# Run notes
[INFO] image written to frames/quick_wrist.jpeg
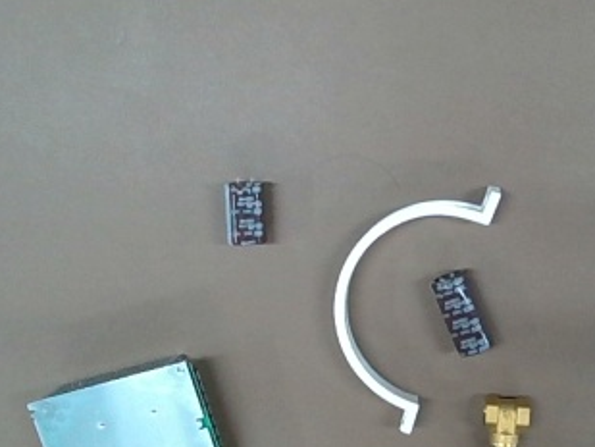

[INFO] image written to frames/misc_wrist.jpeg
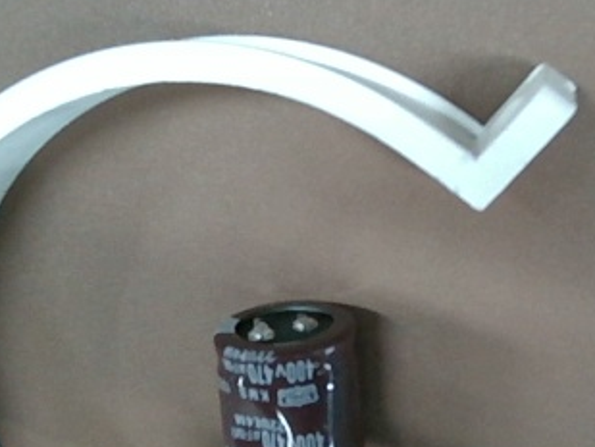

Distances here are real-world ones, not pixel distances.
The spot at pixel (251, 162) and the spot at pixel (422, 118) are 47 millimeters apart.
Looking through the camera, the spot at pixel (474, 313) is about 165 millimeters away.
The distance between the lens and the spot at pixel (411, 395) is 174 millimeters.
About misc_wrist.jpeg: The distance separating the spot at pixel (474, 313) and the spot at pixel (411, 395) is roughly 26 millimeters.
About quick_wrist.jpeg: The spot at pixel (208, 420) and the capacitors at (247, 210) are 162 millimeters apart.
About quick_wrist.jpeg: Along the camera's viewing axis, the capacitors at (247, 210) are 564 millimeters out.
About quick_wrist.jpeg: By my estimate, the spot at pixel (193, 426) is 574 millimeters from the camera.
